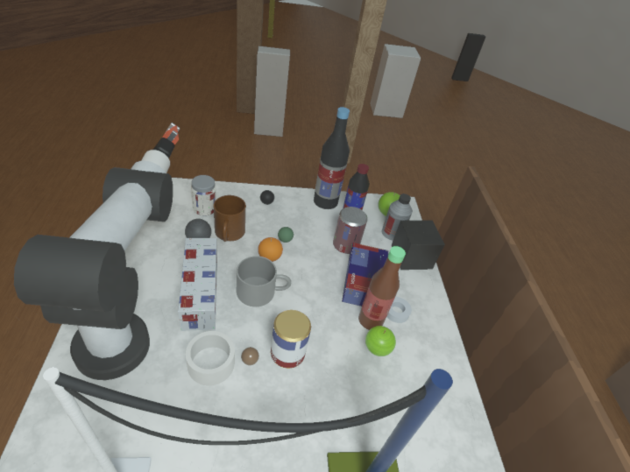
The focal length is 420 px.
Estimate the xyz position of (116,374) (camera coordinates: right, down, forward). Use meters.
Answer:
(-0.377, 0.264, 0.795)

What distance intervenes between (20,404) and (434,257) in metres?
1.380

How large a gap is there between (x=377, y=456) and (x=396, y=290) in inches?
13.26

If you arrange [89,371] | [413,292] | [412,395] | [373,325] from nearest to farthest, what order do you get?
[412,395]
[89,371]
[373,325]
[413,292]

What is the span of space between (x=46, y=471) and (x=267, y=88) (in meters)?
2.219

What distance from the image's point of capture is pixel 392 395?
0.862 meters

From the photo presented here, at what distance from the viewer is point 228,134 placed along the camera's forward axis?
2668 millimetres

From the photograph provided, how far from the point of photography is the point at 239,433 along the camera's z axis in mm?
766

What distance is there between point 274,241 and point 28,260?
55.0cm

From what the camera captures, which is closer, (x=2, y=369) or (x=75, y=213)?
(x=2, y=369)

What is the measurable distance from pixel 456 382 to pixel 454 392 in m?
0.026

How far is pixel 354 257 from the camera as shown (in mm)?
1051

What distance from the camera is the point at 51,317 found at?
2.246 feet

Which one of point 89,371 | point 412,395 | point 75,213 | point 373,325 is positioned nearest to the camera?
point 412,395

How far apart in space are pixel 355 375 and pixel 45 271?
60.2 centimetres

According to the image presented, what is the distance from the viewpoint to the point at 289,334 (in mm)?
804

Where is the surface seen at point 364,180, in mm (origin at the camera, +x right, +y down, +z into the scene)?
(133, -150, 1151)

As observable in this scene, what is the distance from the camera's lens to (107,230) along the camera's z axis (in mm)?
712

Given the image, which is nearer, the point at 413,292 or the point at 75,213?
the point at 413,292

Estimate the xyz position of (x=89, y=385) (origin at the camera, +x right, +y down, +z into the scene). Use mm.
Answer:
(-228, 152, 422)

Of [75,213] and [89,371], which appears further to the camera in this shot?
[75,213]

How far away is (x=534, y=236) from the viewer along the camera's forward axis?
7.658 feet

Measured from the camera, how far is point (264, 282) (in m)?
1.022
